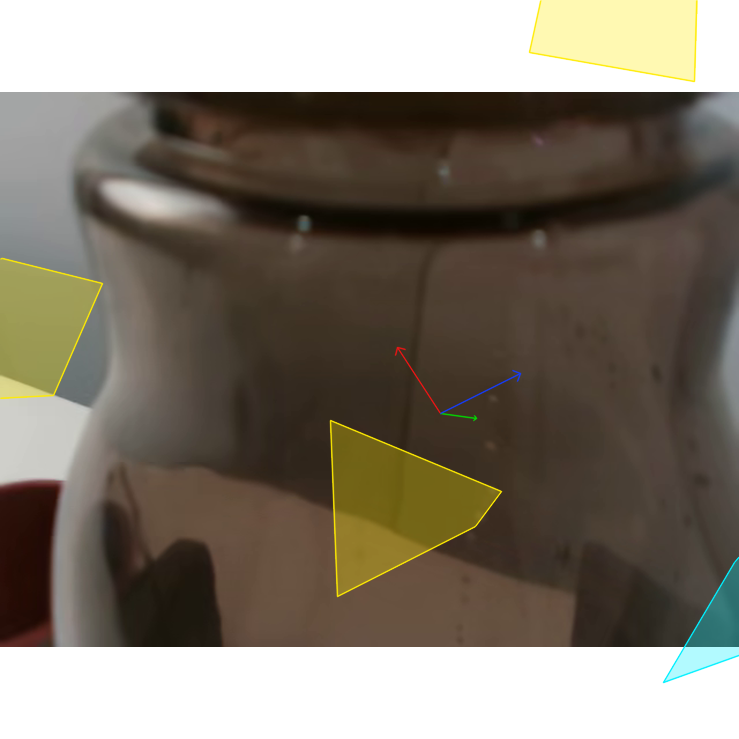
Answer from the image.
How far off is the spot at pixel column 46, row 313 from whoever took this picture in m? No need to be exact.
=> 0.62 m
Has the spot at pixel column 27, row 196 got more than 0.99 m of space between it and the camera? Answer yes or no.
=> No
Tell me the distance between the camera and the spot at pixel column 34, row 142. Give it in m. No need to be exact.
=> 0.52 m
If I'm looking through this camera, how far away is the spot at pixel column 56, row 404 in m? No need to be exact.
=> 0.48 m
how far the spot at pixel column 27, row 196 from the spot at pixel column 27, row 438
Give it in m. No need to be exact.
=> 0.21 m
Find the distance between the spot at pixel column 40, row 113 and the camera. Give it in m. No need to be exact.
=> 0.50 m
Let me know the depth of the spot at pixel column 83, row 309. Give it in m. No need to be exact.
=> 0.60 m
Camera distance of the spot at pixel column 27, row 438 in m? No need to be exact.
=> 0.45 m
